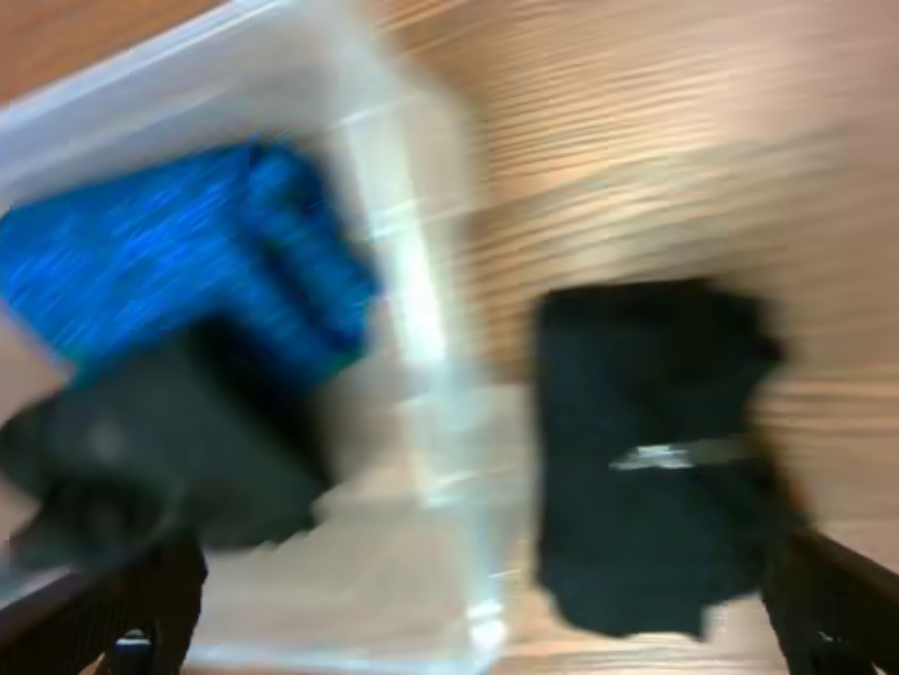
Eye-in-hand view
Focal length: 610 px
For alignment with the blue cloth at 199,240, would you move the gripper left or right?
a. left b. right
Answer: a
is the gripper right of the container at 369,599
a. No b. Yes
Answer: b
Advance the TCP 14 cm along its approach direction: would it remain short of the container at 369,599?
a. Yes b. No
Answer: a
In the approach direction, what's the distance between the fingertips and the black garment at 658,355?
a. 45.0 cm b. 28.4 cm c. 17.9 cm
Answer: c
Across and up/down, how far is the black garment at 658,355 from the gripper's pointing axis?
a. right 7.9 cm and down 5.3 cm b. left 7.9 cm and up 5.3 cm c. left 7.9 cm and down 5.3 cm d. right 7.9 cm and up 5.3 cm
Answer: a
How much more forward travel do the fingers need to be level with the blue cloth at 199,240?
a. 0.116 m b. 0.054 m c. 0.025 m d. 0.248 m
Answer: d
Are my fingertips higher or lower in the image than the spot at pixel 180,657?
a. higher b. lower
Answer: a
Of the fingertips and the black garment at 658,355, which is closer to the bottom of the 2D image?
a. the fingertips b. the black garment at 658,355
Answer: a
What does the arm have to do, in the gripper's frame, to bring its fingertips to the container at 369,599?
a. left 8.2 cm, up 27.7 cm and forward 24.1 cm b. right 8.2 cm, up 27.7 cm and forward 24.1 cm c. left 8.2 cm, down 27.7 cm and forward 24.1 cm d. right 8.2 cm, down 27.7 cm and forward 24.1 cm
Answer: c
